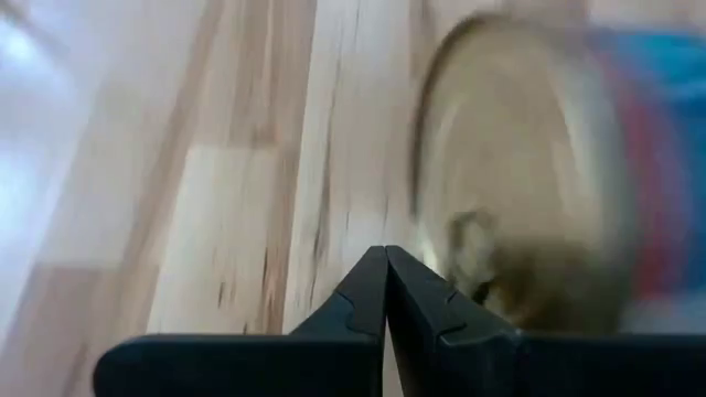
Q1. Estimate depth: pixel (456, 302). I need it in mm. Number only.
A1. 70

Q2. What's the distance from my viewpoint to pixel (200, 158)? I need it in mm. Number only.
A2. 132

Q3. How far away from the viewer does pixel (339, 152) sit? I need it in mm. Number only.
A3. 134

Q4. Pixel (340, 215) or pixel (100, 61), which one's closer?
A4. pixel (340, 215)

Q5. Is the camera closer to pixel (179, 364) than to pixel (322, 244)?
A5. yep

Q6. How far apart, point to point, are pixel (179, 364) and pixel (340, 215)? I need it in mm. Number only.
A6. 92

